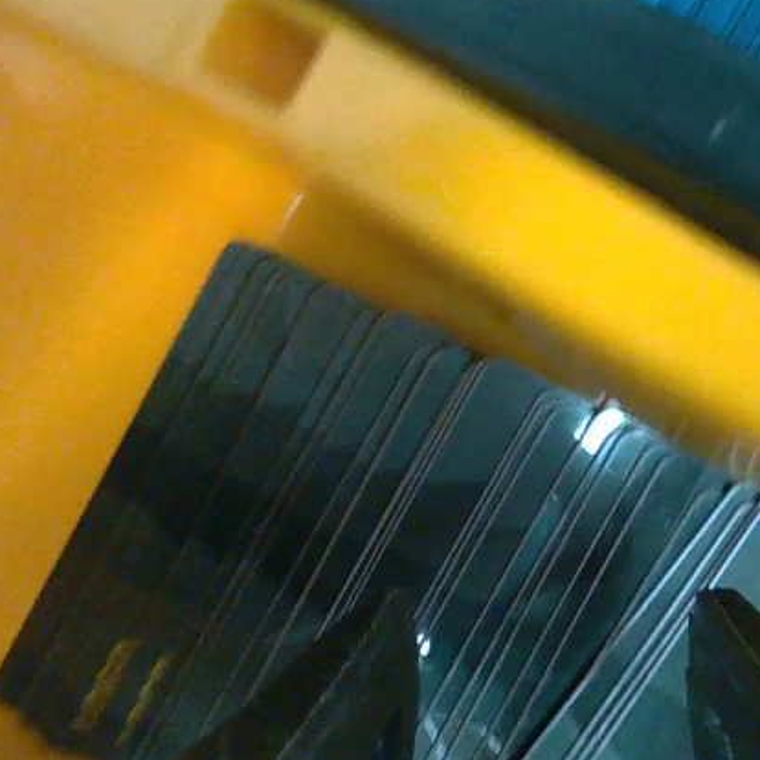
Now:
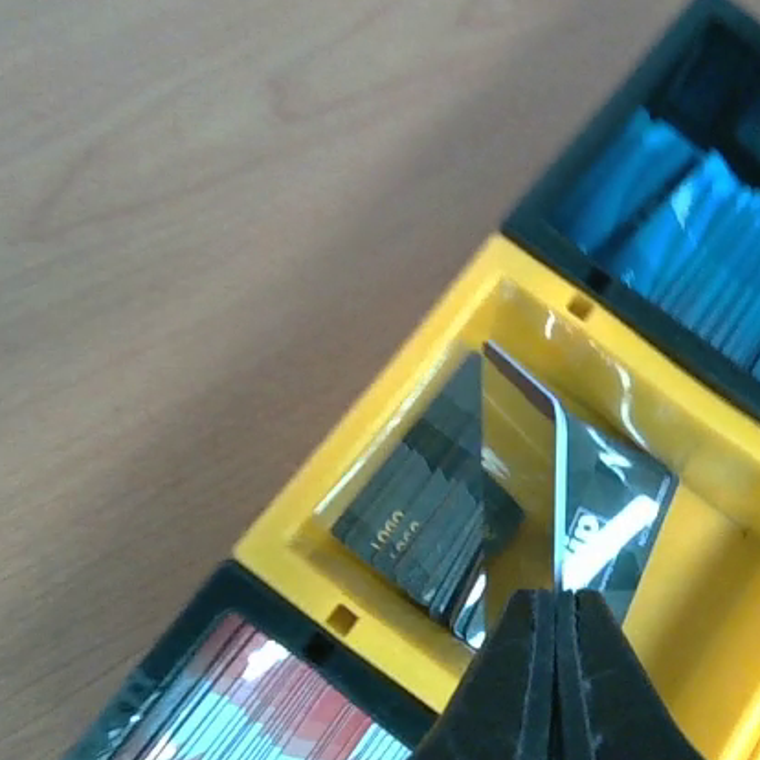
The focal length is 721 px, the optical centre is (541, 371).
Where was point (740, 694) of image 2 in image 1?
out of view
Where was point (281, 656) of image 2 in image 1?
out of view
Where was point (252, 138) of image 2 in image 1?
out of view
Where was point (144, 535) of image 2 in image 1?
out of view
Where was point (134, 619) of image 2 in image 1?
out of view
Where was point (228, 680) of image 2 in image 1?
out of view
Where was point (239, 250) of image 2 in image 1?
out of view
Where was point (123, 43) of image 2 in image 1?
out of view
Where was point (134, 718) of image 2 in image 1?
out of view
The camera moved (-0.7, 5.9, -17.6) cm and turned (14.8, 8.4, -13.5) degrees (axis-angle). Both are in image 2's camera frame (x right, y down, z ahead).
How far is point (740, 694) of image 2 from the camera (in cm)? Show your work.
Match in image 1: out of view, so can't triangulate
Depth by eye ≈ 24.0 cm
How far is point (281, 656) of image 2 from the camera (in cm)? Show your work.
Match in image 1: out of view, so can't triangulate
Depth by eye ≈ 19.2 cm
